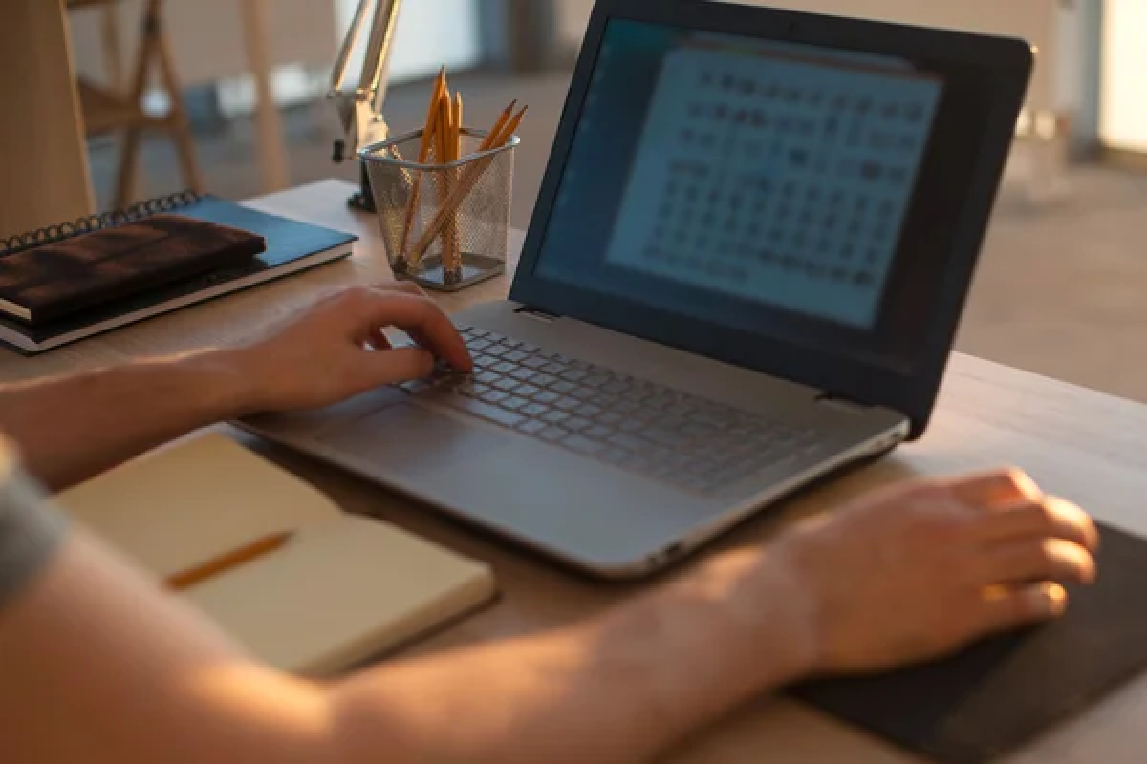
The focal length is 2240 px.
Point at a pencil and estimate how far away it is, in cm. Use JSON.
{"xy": [454, 180], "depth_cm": 177.2}
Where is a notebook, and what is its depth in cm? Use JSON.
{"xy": [287, 583], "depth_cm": 128.8}
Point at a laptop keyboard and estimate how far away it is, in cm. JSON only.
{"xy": [612, 417], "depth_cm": 146.3}
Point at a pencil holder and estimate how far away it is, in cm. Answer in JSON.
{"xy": [442, 209], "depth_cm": 178.6}
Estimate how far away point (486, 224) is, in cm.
182.3
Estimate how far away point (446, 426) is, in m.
1.47
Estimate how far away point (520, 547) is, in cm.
135.6
